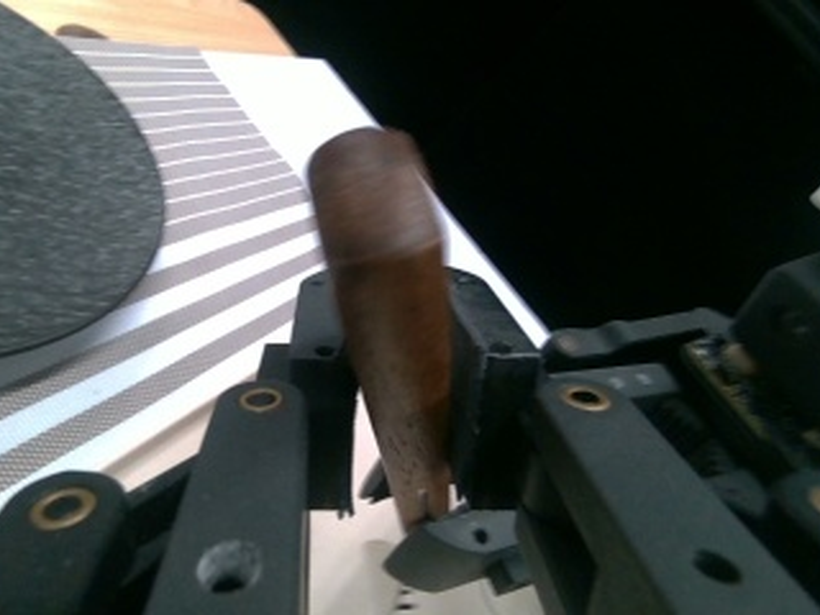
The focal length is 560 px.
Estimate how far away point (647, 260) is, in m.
0.708
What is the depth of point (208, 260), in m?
0.304
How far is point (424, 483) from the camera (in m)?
0.101
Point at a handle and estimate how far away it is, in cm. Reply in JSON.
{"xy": [380, 237], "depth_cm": 6.3}
